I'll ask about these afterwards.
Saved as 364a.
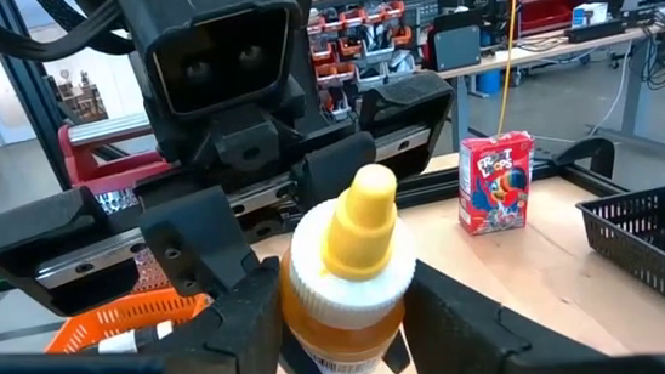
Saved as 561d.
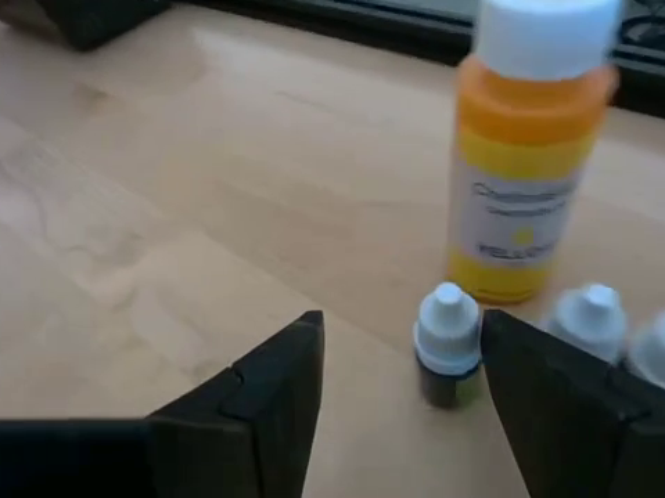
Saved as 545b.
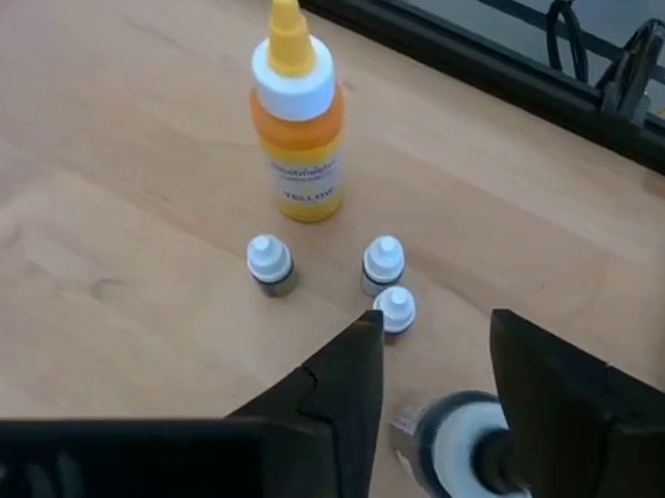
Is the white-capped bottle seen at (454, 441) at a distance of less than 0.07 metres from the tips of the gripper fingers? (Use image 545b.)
yes
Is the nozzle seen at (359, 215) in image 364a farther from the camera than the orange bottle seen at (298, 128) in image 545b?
no
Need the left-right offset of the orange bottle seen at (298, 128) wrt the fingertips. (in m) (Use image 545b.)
left by 0.045 metres
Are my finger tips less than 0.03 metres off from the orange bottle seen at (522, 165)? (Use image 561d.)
no
